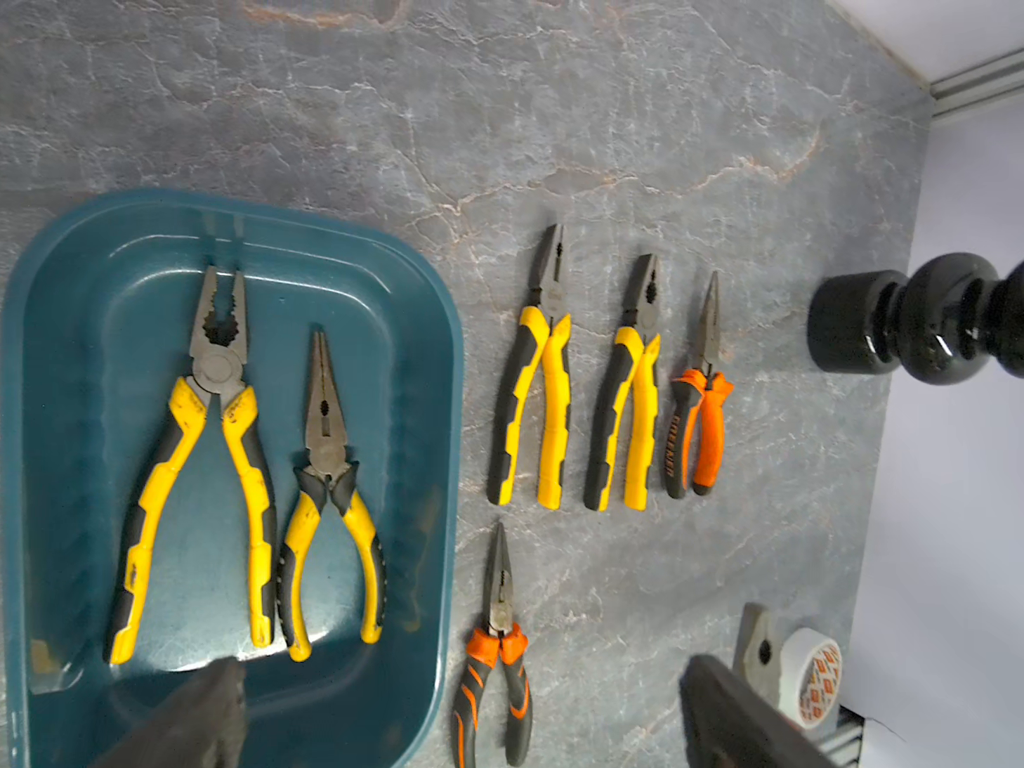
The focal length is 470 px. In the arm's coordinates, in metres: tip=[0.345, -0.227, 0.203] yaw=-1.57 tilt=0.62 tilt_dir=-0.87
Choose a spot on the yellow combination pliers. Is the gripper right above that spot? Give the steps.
Yellow combination pliers: pixel (219, 341)
Where the gripper would land: (294, 490)
Error right in the picture ≈ -0.032 m
Error up in the picture ≈ 0.073 m
Picture right, in the arm's axes = (cos(yaw), sin(yaw)) = (cos(-1.57), sin(-1.57)) = (0.001, -1.000)
Picture up, in the arm's axes = (-sin(yaw), cos(yaw)) = (1.000, 0.001)
Move = error right × picture right + error up × picture up = -0.032 × (0.001, -1.000) + 0.073 × (1.000, 0.001) = (0.073, 0.032) m
Target = tip + move = (0.345, -0.227) + (0.073, 0.032) = (0.418, -0.195) m
Length of the move = √(0.073² + 0.032²) = 0.080 m
Lined up (within 0.02 m)? 0.080 ≥ 0.02, so no
